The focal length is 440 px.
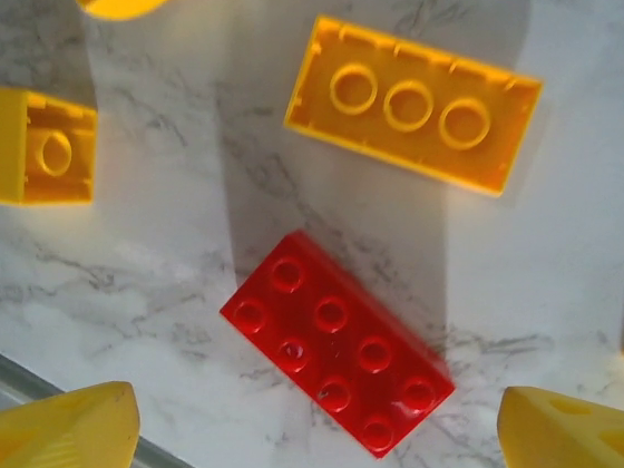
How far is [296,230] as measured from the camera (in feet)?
0.437

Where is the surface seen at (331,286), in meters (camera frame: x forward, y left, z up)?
(0.120, -0.005, -0.015)

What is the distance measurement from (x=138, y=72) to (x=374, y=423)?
5.17 inches

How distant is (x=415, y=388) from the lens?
0.119 metres

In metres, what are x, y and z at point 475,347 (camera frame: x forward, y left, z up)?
(0.135, -0.051, -0.035)

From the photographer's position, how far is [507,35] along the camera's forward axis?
126 millimetres

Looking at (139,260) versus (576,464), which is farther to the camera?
(139,260)

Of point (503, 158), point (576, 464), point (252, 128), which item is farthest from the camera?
point (252, 128)

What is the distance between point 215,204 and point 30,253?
7.2cm

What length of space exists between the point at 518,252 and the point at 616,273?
2.9cm

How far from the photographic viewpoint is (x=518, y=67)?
126mm

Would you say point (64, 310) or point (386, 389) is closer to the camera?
point (386, 389)

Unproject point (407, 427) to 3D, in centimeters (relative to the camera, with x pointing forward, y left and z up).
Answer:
(12.0, -2.6, -5.4)

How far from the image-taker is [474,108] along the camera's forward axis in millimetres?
118

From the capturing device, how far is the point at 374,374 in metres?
0.120

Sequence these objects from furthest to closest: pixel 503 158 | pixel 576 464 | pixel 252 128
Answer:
pixel 252 128, pixel 503 158, pixel 576 464

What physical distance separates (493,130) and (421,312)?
2.27 inches

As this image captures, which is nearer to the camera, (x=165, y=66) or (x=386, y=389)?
(x=386, y=389)

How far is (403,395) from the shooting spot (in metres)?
0.118

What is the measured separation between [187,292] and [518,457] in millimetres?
107

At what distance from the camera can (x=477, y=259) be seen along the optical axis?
133 mm

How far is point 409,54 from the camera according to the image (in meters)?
0.119
